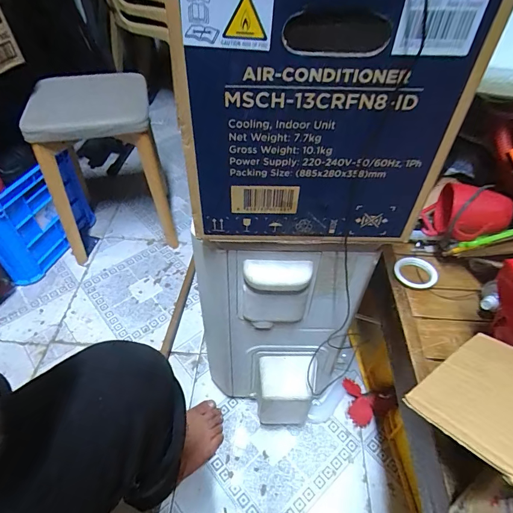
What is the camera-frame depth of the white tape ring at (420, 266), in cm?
65.7
